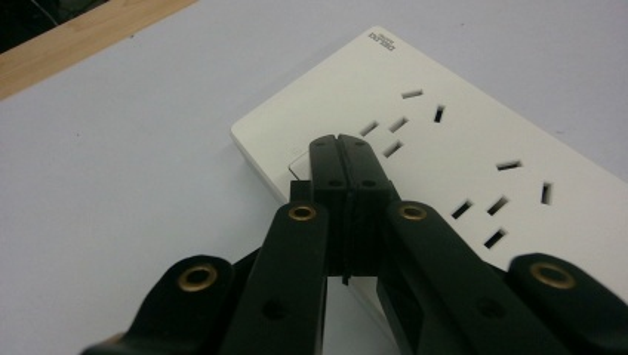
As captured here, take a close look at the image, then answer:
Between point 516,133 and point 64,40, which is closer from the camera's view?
point 516,133

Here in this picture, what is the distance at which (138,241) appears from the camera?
5.96 inches

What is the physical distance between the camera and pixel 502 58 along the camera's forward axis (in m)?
0.164

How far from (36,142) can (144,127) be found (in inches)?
2.89

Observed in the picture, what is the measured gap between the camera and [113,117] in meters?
0.194

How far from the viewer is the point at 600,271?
94 mm

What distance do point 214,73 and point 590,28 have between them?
206 mm

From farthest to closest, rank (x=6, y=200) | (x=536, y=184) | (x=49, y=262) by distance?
(x=6, y=200)
(x=49, y=262)
(x=536, y=184)

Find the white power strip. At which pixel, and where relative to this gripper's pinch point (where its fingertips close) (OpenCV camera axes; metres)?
(445, 139), offset (0.040, -0.016, 0.011)

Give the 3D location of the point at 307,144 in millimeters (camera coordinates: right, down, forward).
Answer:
(-3, -14, 133)

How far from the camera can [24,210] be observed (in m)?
0.173

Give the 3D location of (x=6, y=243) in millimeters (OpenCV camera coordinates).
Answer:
(-158, 34, 165)

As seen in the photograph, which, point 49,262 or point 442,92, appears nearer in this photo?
point 442,92

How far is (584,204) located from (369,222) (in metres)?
0.074

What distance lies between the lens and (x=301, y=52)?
0.192 metres

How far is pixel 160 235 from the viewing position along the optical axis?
0.495ft

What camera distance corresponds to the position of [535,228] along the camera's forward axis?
0.335 ft

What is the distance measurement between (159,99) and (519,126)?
189 mm
